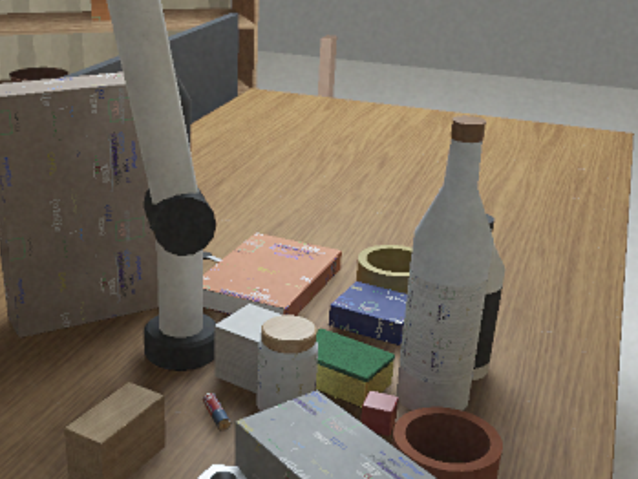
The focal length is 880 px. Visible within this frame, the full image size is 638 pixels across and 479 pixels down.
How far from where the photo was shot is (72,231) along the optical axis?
994 mm

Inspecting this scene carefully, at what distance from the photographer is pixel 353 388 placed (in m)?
0.91

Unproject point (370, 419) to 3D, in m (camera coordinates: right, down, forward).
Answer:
(0.051, 0.179, 0.871)

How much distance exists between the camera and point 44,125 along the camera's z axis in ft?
3.06

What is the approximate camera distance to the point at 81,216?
3.259 ft

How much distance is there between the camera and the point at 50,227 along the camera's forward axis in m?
0.98

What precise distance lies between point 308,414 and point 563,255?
64.5 centimetres

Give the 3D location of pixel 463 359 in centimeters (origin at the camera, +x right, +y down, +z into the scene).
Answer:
(14.4, 12.0, 88.9)

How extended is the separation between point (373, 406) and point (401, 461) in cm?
12.8

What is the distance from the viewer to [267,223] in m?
1.37

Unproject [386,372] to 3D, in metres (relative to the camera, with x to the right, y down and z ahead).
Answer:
(0.072, 0.141, 0.937)

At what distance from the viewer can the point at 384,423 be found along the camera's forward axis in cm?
86.7

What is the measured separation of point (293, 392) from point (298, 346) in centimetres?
5.1

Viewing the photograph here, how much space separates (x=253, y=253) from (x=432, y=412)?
1.431 feet

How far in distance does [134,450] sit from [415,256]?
1.070ft

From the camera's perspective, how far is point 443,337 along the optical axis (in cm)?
87.3

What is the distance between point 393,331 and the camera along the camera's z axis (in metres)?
1.04
